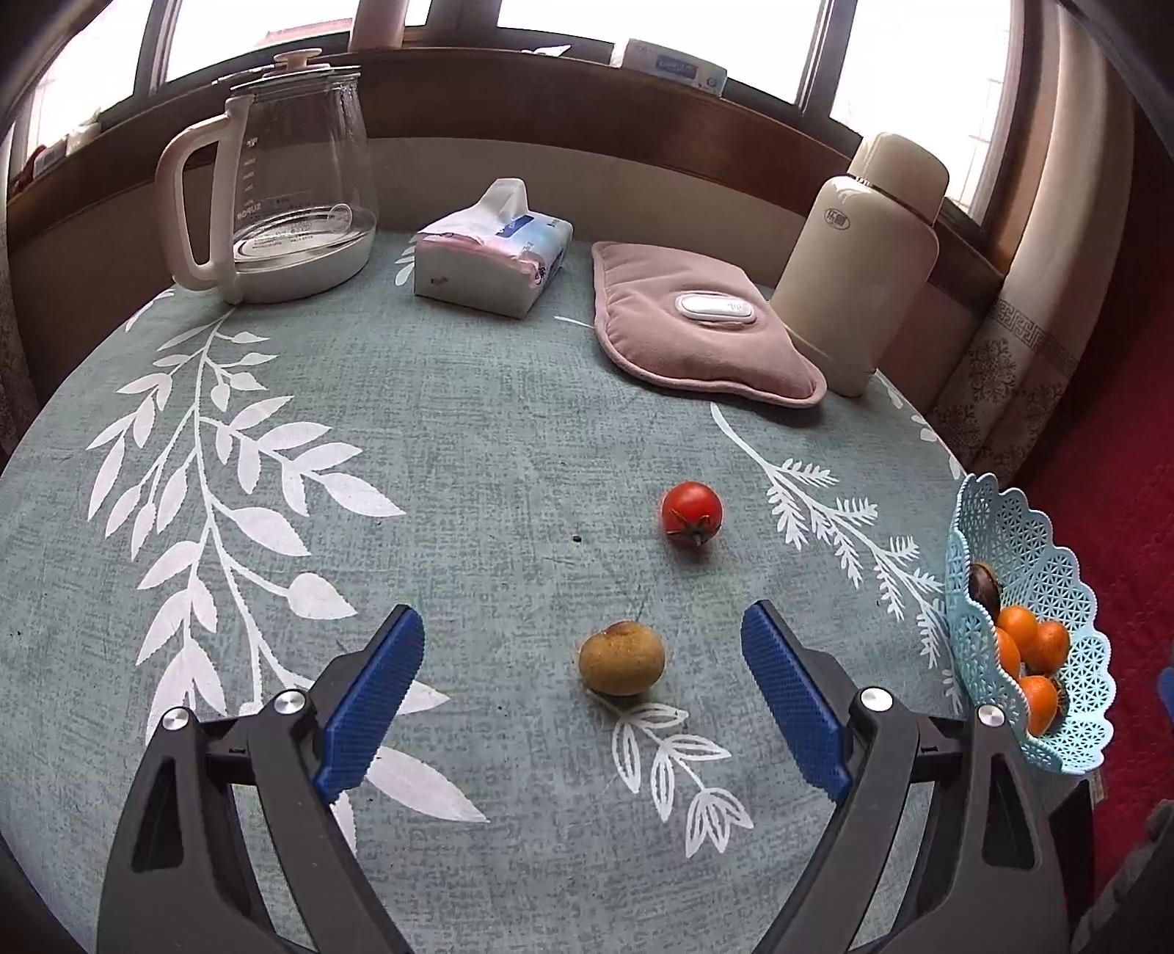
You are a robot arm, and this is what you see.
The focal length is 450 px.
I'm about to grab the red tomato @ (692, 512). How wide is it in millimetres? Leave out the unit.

28

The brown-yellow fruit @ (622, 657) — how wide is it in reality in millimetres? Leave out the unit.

29

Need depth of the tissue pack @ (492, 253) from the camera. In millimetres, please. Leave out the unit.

277

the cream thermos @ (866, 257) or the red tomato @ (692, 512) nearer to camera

red tomato

